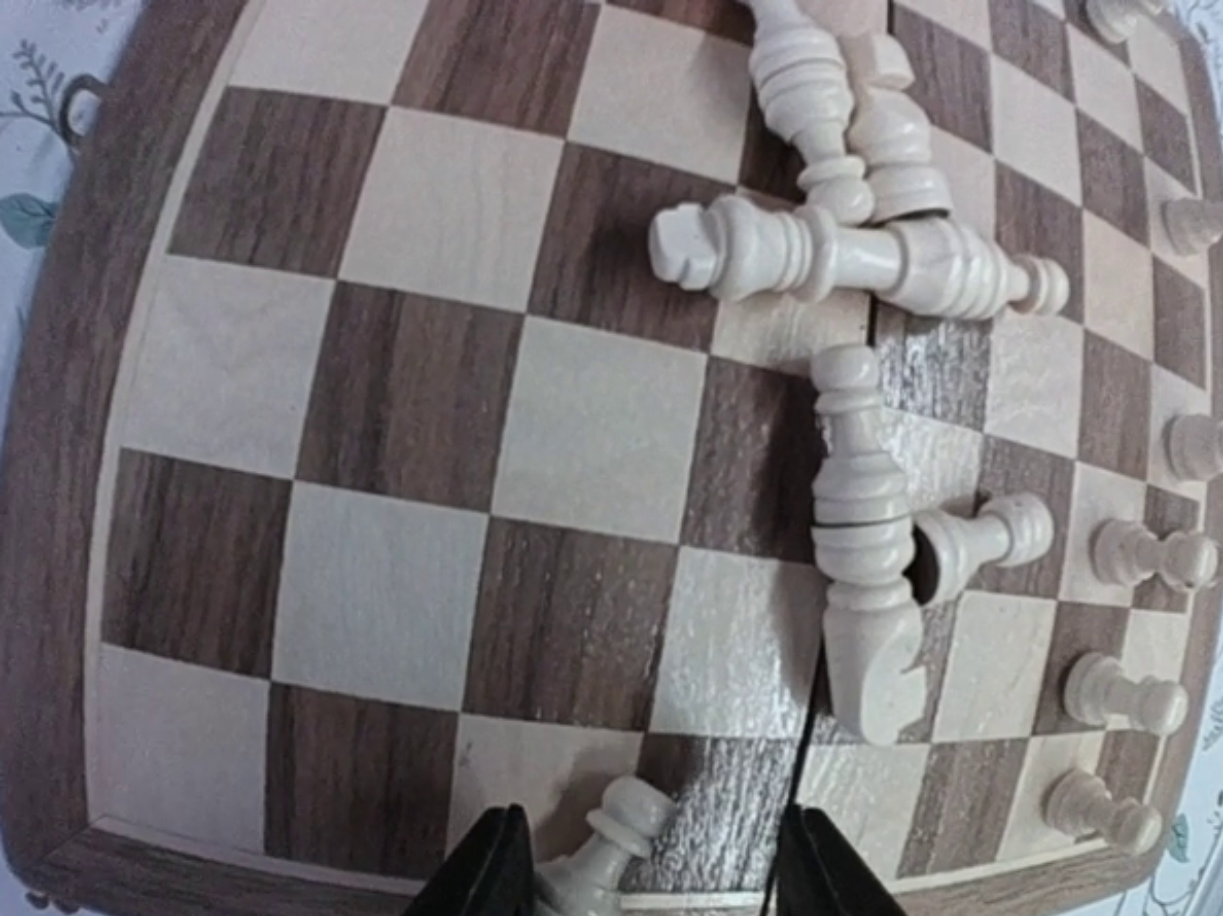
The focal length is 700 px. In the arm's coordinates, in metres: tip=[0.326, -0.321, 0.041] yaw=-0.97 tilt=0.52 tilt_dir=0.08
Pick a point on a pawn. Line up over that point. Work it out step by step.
Pawn: at (579, 906)
Spot straight below the gripper: (642, 816)
Offset right in the image ≈ -0.011 m
Offset up in the image ≈ -0.016 m
Image right, in the arm's axes = (cos(yaw), sin(yaw)) = (cos(-0.97), sin(-0.97)) = (0.565, -0.825)
Image up, in the arm's axes = (-sin(yaw), cos(yaw)) = (0.825, 0.565)
Move = offset right × image right + offset up × image up = -0.011 × (0.565, -0.825) + (-0.016) × (0.825, 0.565) = (-0.019, 0.000) m
Goal = tip + move = (0.326, -0.321) + (-0.019, 0.000) = (0.307, -0.321) m
Distance to move = √((-0.019)² + 0.000²) = 0.019 m
Lined up already (within 0.02 m)? 0.019 < 0.02, so yes
